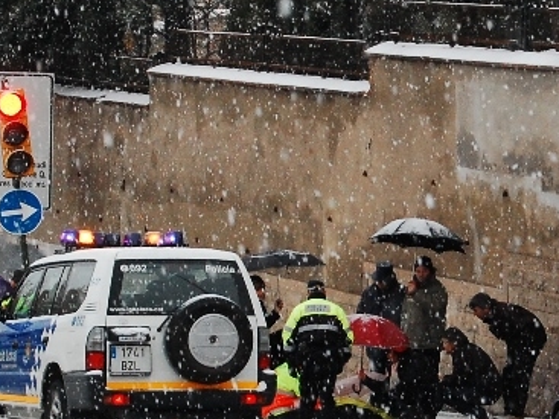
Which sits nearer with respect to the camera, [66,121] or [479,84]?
[479,84]

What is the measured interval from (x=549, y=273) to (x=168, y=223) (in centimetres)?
1224

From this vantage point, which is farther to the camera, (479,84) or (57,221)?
(57,221)

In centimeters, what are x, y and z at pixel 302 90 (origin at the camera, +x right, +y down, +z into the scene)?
(34, -176, 3254)

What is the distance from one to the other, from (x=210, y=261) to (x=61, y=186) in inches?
904

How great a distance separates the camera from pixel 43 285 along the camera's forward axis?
68.9 ft

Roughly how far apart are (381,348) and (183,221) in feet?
43.9

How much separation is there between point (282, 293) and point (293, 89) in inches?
131

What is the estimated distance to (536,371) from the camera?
26.6m

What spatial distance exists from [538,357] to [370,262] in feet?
15.4

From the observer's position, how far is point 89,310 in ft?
64.1

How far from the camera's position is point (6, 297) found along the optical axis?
74.5 feet

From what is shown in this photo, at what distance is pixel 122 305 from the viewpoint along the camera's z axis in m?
19.5

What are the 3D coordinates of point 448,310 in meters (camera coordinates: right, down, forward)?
(2.20, 1.31, 28.58)

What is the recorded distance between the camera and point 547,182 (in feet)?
87.0

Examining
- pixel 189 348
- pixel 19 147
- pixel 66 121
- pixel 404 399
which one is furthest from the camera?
pixel 66 121

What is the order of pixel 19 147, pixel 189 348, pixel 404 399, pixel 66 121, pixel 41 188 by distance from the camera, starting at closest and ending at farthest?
pixel 189 348
pixel 404 399
pixel 19 147
pixel 41 188
pixel 66 121

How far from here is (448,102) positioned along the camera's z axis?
28.6 m

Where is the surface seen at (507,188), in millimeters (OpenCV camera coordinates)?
(2850, -266, 27323)

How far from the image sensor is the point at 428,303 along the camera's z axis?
978 inches

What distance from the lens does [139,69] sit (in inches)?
1603

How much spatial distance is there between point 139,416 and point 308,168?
1357 centimetres

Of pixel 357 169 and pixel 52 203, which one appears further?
pixel 52 203
